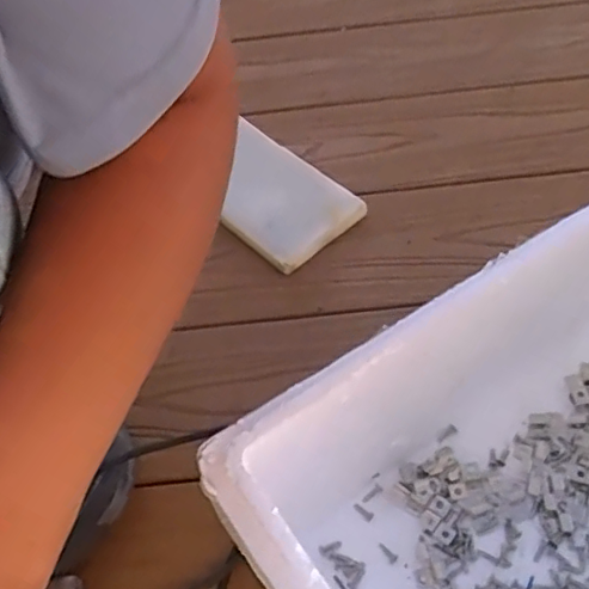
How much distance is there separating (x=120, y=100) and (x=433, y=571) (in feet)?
1.104

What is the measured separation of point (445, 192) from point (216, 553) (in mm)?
402

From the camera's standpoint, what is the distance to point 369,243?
0.630 m

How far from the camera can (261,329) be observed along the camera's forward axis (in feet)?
1.929

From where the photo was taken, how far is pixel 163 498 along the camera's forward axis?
0.493 meters

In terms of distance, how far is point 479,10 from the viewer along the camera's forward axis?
0.828 metres

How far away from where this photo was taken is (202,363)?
567 millimetres

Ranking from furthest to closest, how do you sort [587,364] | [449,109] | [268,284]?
1. [449,109]
2. [268,284]
3. [587,364]

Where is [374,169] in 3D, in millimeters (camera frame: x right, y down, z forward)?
(82, -122, 689)

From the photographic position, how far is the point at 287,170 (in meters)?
0.669

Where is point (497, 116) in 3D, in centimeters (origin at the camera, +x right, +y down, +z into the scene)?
(21.5, -18.3, 72.2)

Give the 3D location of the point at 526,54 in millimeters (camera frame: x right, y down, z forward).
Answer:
(262, -265, 778)

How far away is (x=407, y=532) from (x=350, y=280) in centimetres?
24.0

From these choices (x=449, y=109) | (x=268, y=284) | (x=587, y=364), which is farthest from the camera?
(x=449, y=109)

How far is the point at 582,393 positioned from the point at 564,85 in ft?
1.329

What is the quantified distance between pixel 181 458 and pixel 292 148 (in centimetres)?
34.5

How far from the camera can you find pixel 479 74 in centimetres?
75.6

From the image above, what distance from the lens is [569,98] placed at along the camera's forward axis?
28.80 inches

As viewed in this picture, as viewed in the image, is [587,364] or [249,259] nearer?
[587,364]

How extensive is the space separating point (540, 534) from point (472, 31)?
0.590m

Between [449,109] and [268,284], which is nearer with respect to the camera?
[268,284]

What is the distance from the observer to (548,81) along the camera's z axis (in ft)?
2.451
